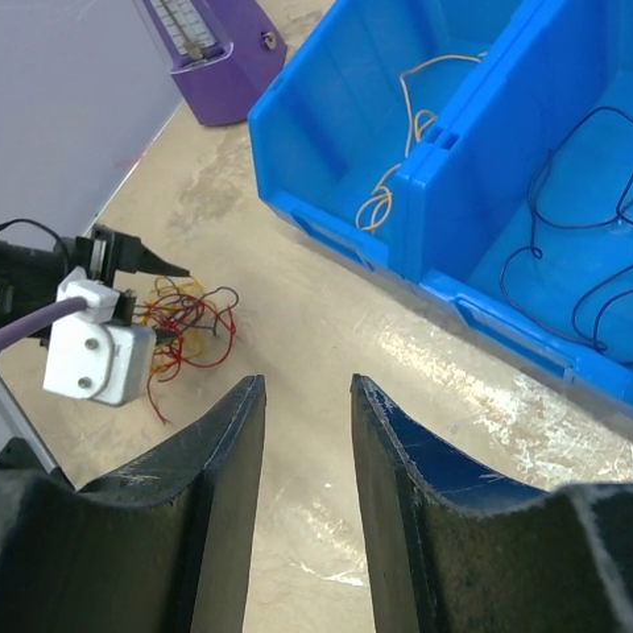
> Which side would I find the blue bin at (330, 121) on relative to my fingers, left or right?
right
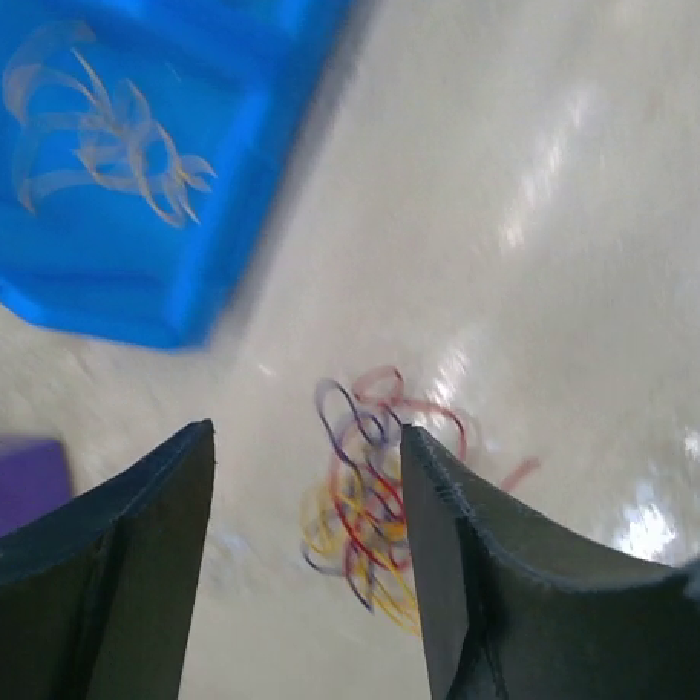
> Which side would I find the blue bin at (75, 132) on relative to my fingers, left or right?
left
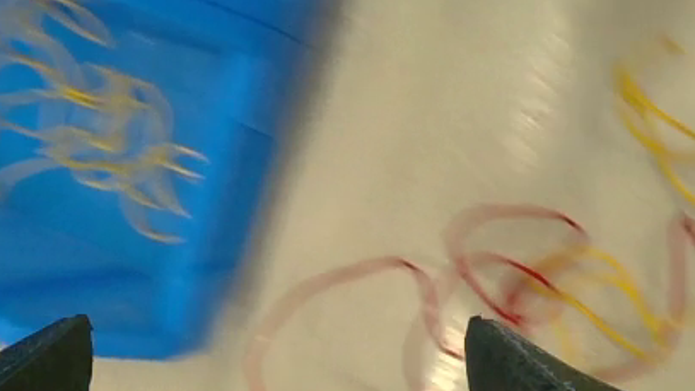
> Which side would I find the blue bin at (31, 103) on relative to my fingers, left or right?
left
